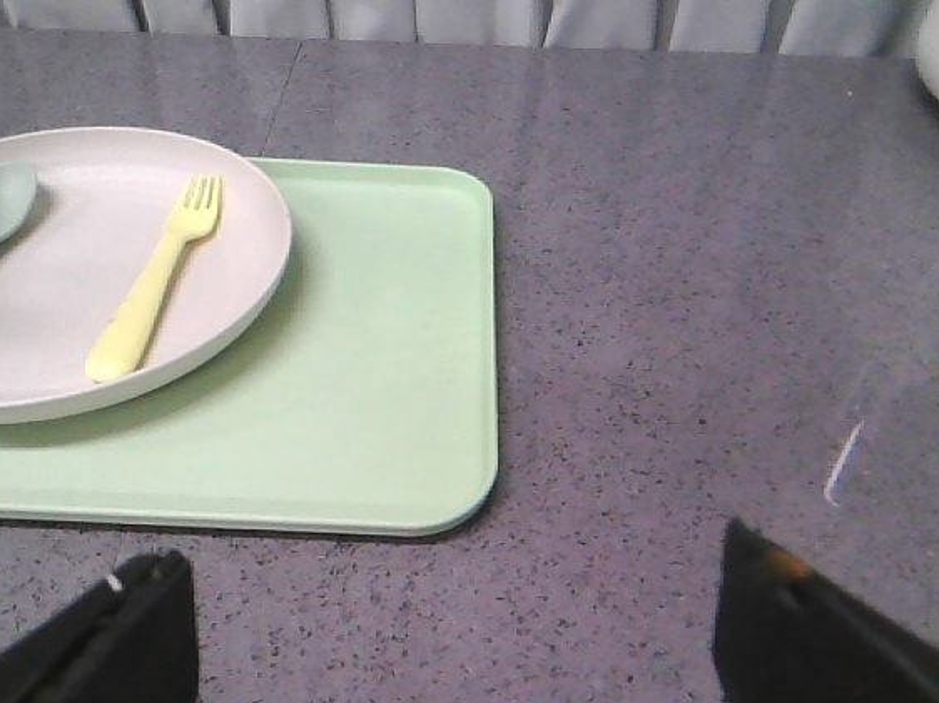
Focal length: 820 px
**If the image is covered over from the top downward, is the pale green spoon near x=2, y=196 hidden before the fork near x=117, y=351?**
yes

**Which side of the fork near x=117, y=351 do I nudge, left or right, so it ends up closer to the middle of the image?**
left

